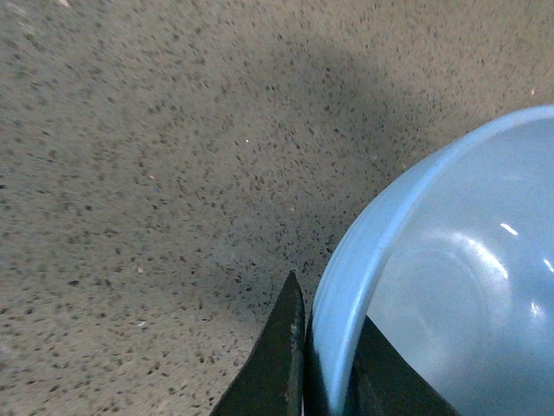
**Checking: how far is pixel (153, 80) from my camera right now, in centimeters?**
I'd estimate 15.0 cm.

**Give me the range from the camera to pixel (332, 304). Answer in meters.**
Somewhere near 0.074 m.

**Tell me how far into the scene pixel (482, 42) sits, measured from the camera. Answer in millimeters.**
Estimated at 231 mm.

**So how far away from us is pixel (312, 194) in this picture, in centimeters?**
That's 16.9 cm.

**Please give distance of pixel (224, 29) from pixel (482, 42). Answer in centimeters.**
17.8 cm

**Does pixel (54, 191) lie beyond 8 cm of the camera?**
Yes.

